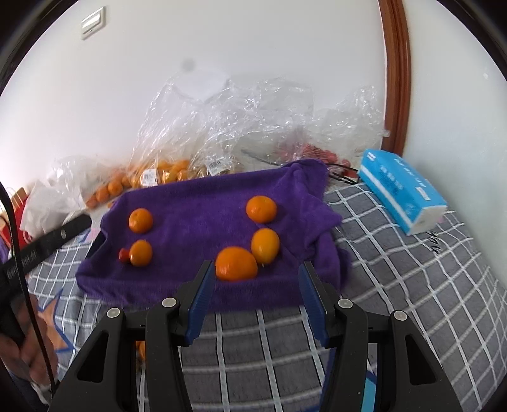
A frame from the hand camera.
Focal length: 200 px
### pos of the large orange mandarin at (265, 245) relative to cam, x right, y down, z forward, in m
(0.008, 0.032, 0.207)

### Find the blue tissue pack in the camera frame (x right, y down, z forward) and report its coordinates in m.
(0.205, -0.015, 0.194)

